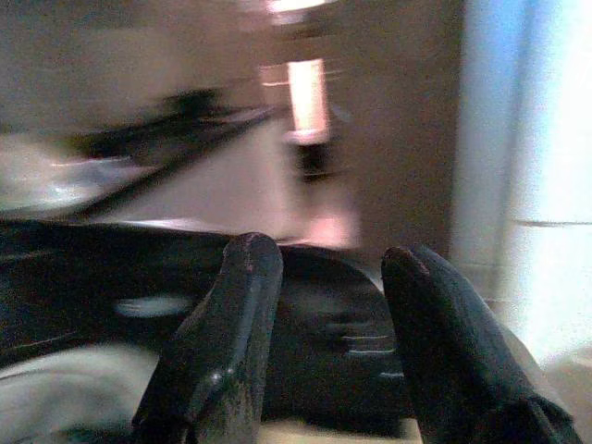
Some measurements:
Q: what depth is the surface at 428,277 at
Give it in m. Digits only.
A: 0.077
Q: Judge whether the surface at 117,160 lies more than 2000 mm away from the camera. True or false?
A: false
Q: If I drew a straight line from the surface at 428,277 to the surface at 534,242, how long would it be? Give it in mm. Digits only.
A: 317
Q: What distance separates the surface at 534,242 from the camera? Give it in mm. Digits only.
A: 334
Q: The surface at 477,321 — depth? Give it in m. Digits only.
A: 0.066
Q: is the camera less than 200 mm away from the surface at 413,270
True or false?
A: true
